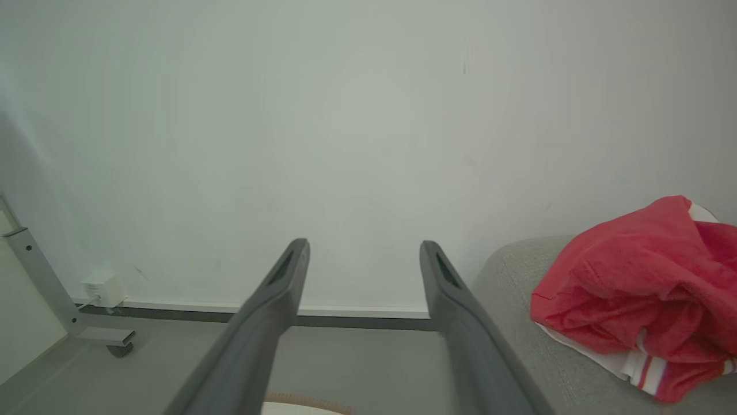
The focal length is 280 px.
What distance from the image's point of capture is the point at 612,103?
0.455 m

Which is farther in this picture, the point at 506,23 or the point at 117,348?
the point at 117,348

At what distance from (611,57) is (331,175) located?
522 mm

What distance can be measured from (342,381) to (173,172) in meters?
0.620

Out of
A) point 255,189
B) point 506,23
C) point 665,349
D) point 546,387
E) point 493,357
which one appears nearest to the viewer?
point 493,357

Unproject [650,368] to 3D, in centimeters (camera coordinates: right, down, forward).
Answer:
(22.4, 10.9, 20.8)

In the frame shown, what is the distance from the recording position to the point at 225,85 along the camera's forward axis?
54.1 cm

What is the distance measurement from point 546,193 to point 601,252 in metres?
0.373

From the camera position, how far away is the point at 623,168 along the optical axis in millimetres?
498

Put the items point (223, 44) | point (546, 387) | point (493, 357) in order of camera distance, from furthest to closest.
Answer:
point (223, 44) → point (546, 387) → point (493, 357)

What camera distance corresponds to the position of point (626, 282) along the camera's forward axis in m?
0.196

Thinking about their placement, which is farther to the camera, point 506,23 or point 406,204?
point 406,204

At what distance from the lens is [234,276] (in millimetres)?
754

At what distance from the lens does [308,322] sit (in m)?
0.780

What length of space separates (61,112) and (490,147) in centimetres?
96.0

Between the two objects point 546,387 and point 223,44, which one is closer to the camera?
point 546,387

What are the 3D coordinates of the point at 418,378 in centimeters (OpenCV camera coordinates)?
(11.4, 32.7, 61.5)

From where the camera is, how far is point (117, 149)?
638mm

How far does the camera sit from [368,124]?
534 millimetres

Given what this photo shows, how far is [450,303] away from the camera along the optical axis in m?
0.082

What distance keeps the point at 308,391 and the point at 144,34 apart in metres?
0.803

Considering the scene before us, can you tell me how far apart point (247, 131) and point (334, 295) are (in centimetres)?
43.7

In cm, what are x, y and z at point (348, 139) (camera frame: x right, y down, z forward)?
(-3.8, -17.9, 55.2)
